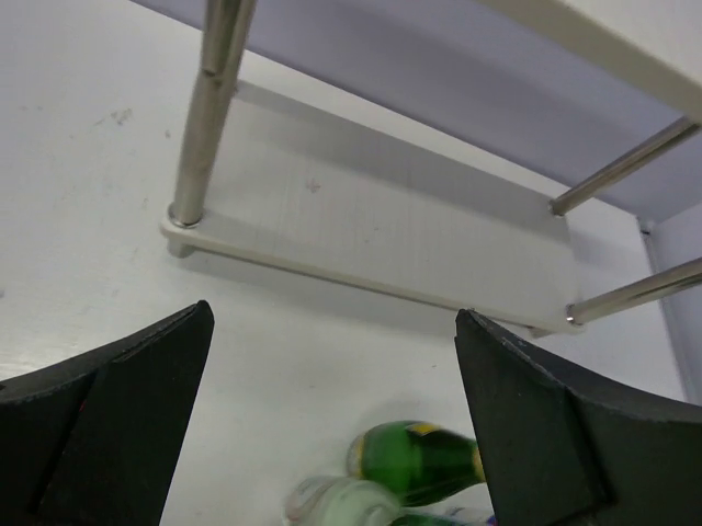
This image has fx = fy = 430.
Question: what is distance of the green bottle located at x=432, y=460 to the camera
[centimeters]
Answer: Approximately 30.7 cm

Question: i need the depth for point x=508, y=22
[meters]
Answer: Approximately 0.508 m

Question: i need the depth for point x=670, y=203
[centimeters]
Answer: Approximately 79.3 cm

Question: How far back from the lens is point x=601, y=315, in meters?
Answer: Approximately 0.495 m

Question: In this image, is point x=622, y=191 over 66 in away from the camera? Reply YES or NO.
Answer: NO

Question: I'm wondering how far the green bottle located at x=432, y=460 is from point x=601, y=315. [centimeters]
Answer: Approximately 31.1 cm

